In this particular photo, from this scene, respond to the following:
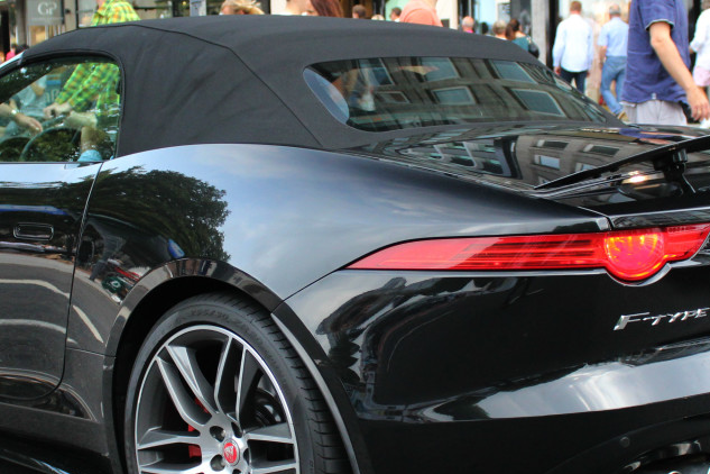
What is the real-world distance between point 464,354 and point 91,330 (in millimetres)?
1139

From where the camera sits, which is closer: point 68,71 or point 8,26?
point 68,71

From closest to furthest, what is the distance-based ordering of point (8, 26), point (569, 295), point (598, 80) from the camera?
point (569, 295), point (598, 80), point (8, 26)

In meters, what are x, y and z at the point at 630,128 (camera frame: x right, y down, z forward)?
(0.76, -0.30, 3.61)

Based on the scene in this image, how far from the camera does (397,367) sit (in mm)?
2676

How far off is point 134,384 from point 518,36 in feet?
48.8

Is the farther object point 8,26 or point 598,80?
point 8,26

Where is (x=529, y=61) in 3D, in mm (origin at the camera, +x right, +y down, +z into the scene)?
(544, -546, 4092)

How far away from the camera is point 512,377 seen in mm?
2613

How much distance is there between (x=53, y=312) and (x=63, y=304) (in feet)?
0.20

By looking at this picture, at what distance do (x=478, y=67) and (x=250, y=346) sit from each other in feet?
4.24

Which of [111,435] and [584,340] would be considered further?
[111,435]

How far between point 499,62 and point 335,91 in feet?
2.52

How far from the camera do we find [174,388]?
3.13 m

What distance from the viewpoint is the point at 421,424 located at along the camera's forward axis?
8.73 feet

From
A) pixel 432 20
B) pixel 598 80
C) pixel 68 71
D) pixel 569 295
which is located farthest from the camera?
pixel 598 80

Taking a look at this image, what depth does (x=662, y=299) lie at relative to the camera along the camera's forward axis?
266cm

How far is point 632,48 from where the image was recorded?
20.9ft

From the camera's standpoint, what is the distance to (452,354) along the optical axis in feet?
8.64

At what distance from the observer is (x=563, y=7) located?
66.9 ft

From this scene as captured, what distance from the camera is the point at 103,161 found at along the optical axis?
3.47 m

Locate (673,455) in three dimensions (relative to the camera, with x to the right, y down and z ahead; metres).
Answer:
(0.65, 0.45, 2.69)

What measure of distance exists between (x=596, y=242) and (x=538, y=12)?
18429 millimetres
